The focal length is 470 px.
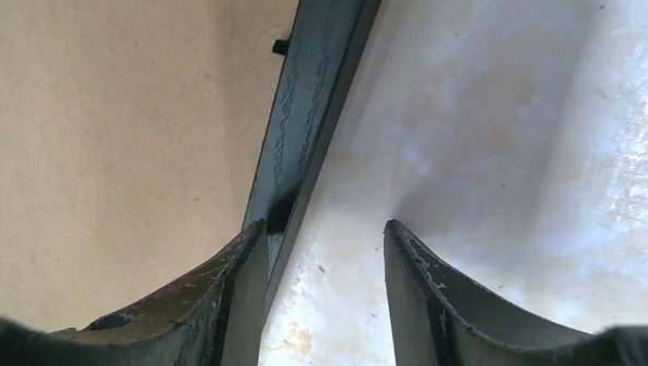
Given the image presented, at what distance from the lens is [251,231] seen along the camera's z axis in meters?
0.129

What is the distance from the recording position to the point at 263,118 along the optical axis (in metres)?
0.143

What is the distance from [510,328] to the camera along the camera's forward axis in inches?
2.62

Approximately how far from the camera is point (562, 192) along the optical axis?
0.119 m

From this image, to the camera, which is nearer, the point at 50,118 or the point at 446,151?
the point at 446,151

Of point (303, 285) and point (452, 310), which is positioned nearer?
point (452, 310)

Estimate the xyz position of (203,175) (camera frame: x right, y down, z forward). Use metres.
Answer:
(-0.042, -0.003, 0.165)

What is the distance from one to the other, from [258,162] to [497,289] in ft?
0.278

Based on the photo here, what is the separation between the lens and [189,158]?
0.536 feet

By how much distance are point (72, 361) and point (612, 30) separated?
0.111 meters

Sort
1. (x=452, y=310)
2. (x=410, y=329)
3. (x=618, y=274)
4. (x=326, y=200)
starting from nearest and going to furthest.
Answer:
(x=452, y=310)
(x=410, y=329)
(x=618, y=274)
(x=326, y=200)

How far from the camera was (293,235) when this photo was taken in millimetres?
166

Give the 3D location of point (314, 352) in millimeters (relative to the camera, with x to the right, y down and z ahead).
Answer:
(-4, 71, 200)

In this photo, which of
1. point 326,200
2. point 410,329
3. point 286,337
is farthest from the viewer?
point 286,337

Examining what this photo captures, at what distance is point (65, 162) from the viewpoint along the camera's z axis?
0.638 feet

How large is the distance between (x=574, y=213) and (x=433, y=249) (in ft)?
0.139

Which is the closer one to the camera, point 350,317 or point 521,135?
point 521,135

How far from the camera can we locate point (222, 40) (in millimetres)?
133

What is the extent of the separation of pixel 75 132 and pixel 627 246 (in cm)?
18.8

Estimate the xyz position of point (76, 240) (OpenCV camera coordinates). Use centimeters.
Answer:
(-11.7, 2.7, 22.5)

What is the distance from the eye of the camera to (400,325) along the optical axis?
0.112 m
